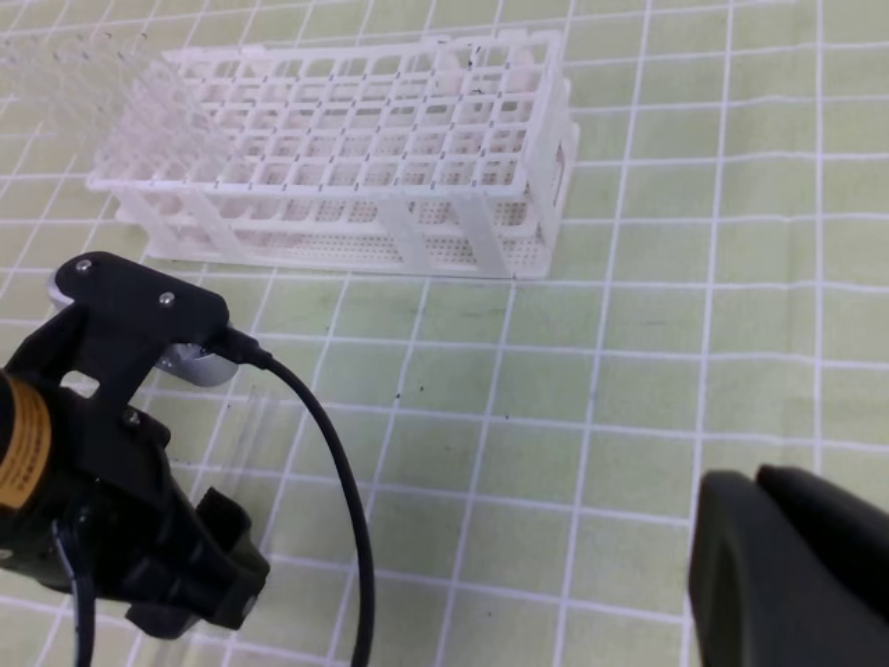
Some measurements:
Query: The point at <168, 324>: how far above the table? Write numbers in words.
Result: thirteen centimetres
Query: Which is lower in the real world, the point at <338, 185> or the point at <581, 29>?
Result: the point at <581, 29>
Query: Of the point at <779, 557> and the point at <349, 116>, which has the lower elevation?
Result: the point at <349, 116>
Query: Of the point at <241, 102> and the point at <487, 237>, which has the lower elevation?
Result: the point at <487, 237>
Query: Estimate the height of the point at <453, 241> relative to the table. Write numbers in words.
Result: three centimetres
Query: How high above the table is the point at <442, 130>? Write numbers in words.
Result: six centimetres
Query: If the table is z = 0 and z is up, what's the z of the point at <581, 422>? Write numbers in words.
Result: zero centimetres
